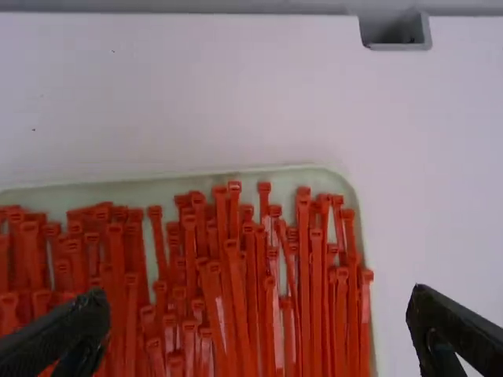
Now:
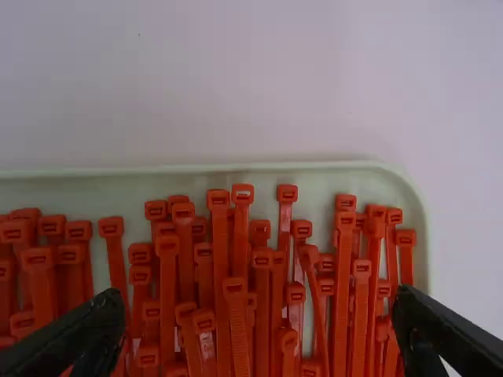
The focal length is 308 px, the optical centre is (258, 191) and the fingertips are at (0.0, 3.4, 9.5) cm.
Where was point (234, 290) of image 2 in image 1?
[231, 246]
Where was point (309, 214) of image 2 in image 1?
[279, 200]
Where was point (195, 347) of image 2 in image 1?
[208, 284]
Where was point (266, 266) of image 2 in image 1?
[251, 232]
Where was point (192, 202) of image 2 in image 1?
[203, 194]
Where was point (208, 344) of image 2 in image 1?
[217, 282]
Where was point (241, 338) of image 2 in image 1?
[237, 279]
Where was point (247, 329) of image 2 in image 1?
[241, 274]
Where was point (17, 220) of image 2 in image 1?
[103, 207]
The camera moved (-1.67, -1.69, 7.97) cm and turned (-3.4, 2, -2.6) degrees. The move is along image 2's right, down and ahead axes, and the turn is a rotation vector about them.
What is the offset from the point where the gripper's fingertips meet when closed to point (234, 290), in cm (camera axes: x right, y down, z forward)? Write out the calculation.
Match in image 1: (231, 246)
Lens distortion: small
Without the rotation = (231, 246) rotated by (3.4, -2, 2.6) degrees = (218, 226)
Disparity in y = 226 - 290 = -64 px
Pixels from centre = 226 - 191 = 35 px
Depth = (focal length · move down - pixels from centre · move ahead) / disparity = (308 · (-1.69) - 35 · 7.97) / (-64) = (-520.52 - 278.95) / (-64) = -799.47 / (-64) = 12.5 cm
Right of the camera = (x - centre x) · depth / focal length = (234 - 258) · 12.5 / 308 = -1.0 cm
Down from the camera = (y - centre y) · depth / focal length = (290 - 191) · 12.5 / 308 = 4.0 cm
Offset = (right, down, depth) - fingertips = (-1.0, 4.0, 12.5) - (0.0, 3.4, 9.5) = (-1.0, 0.6, 3.0) cm
If I closed now, would that point be between the fingertips? no
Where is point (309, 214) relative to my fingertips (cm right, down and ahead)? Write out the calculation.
Match in image 1: (279, 200)
Lens distortion: small
Without the rotation = (279, 200) rotated by (3.4, -2, 2.6) degrees = (268, 182)
Disparity in x = 268 - 309 = -41 px
Pixels from centre = 268 - 258 = 10 px
Depth = (focal length · move right - pixels from centre · move ahead) / disparity = (308 · (-1.67) - 10 · 7.97) / (-41) = (-514.36 - 79.7) / (-41) = -594.06 / (-41) = 14.5 cm
Right of the camera = (x - centre x) · depth / focal length = (309 - 258) · 14.5 / 308 = 2.4 cm
Down from the camera = (y - centre y) · depth / focal length = (214 - 191) · 14.5 / 308 = 1.1 cm
Offset = (right, down, depth) - fingertips = (2.4, 1.1, 14.5) - (0.0, 3.4, 9.5) = (2.4, -2.3, 5.0) cm
If I closed now, would that point be between the fingertips? no
